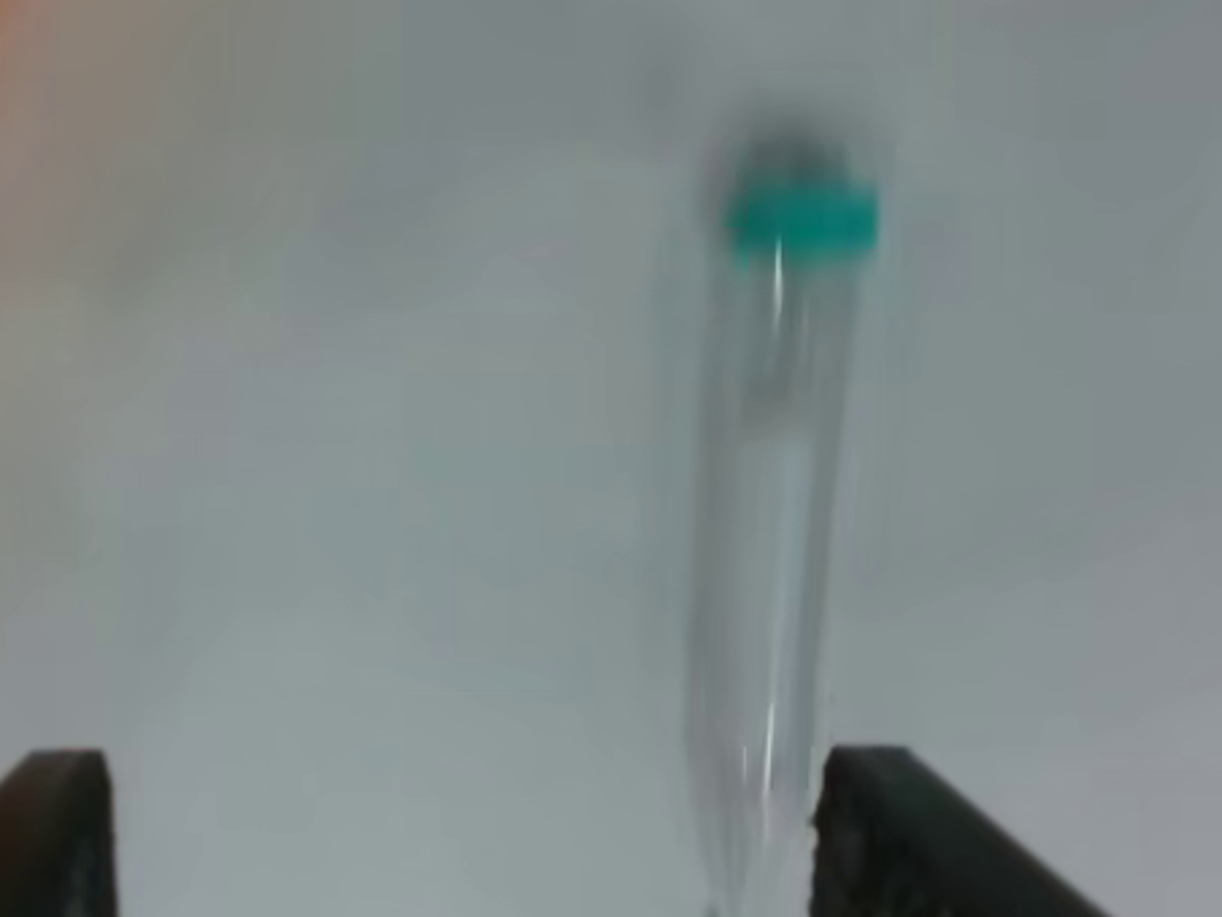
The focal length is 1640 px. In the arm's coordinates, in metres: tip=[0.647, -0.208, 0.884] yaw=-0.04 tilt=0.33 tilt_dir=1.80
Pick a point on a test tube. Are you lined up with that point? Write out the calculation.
Test tube: at (769, 526)
Spot straight below the gripper: (474, 567)
Gap right in the picture ≈ 0.045 m
Gap up in the picture ≈ 0.007 m
Picture right, in the arm's axes = (cos(yaw), sin(yaw)) = (cos(-0.04), sin(-0.04)) = (0.999, -0.040)
Picture up, in the arm's axes = (-sin(yaw), cos(yaw)) = (0.040, 0.999)
Move = gap right · picture right + gap up · picture up = 0.045 · (0.999, -0.040) + 0.007 · (0.040, 0.999) = (0.045, 0.005) m
Target = tip + move = (0.647, -0.208) + (0.045, 0.005) = (0.692, -0.203) m
Distance to move = √(0.045² + 0.005²) = 0.045 m
Lined up (within 0.02 m)? 0.045 ≥ 0.02, so no
